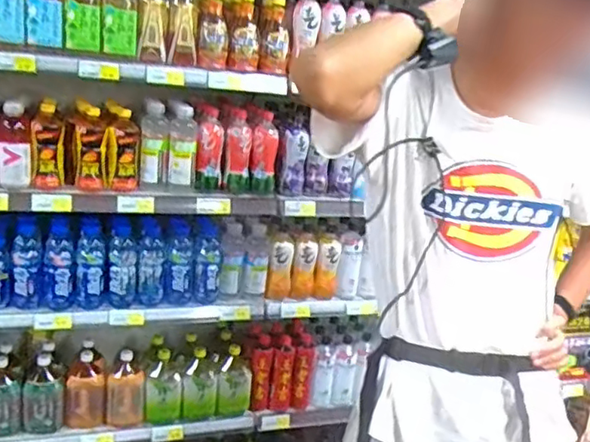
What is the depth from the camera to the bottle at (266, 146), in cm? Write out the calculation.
Edge pixels: (268, 110), (261, 193)
Real size parallel to the image plane ≈ 22.2 cm
Size in pixels = √((268 − 261)² + (193 − 110)²) = 83 px
Focal length ≈ 600 px
Distance = focal length × real size / size in pixels = 600 × 22.2 / 83 = 160.5 cm
